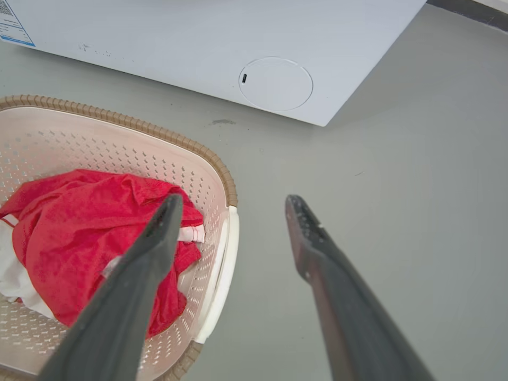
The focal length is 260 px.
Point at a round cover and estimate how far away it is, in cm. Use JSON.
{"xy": [276, 84], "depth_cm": 41.1}
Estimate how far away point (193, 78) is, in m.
0.44
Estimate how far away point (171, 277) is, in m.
0.31
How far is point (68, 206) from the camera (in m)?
0.30
